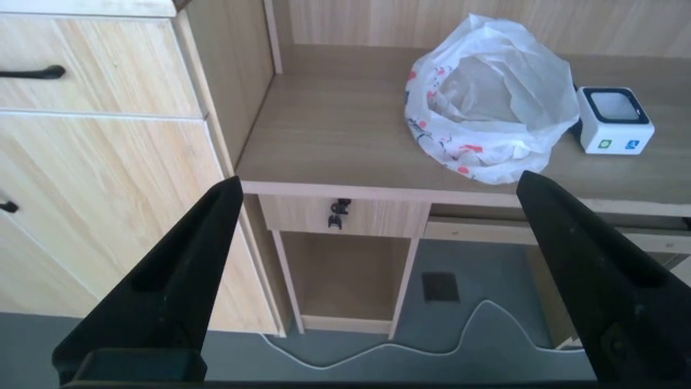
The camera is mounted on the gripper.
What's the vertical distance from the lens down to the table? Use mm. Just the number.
413
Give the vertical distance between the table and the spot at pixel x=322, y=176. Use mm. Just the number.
0
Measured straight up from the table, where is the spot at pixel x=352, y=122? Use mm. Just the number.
0
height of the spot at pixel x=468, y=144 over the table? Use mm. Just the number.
60
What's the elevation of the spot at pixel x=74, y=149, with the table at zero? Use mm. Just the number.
47
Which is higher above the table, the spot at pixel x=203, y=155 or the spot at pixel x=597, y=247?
spot at pixel x=597, y=247
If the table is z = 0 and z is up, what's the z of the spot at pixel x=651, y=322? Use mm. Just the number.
344
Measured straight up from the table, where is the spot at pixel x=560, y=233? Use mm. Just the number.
328
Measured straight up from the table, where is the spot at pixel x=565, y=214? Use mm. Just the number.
333
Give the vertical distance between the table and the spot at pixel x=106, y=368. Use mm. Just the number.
345
